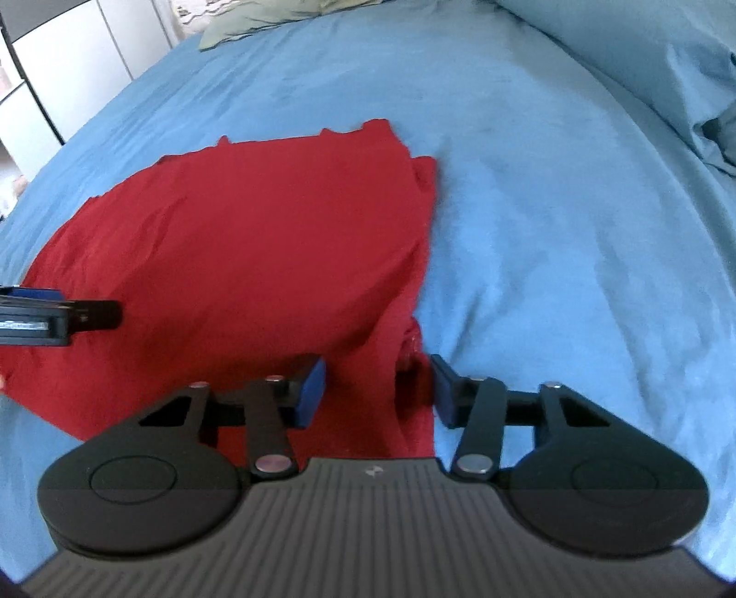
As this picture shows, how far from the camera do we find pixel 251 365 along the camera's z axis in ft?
0.483

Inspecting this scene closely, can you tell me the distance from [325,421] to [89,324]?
17.5 centimetres

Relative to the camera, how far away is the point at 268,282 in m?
0.177

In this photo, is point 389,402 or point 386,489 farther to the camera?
point 389,402

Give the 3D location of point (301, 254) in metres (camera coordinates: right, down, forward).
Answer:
(-0.041, -0.024, 0.185)

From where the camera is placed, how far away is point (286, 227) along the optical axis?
0.201 m

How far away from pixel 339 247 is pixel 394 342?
2.67 inches

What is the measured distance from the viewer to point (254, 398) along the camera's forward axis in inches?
3.38

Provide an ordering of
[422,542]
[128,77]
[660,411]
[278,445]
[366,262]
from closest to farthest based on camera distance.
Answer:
[422,542]
[278,445]
[660,411]
[366,262]
[128,77]

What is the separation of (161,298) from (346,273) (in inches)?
4.76

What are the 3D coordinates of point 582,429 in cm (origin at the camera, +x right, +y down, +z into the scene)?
(4.5, 2.9, 6.1)

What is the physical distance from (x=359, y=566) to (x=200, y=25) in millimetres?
1658

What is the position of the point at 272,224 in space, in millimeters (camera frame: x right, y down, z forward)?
(-65, -45, 205)

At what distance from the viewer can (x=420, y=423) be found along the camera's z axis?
12.5 centimetres

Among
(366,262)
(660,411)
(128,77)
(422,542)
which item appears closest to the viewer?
(422,542)

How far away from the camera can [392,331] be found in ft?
0.472

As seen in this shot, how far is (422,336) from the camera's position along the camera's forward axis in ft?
0.502

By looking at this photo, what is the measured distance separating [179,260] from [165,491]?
0.194m

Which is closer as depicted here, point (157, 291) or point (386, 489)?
point (386, 489)

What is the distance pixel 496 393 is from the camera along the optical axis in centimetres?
8.9

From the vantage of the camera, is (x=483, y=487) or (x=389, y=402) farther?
(x=389, y=402)

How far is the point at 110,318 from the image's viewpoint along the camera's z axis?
17.6 cm
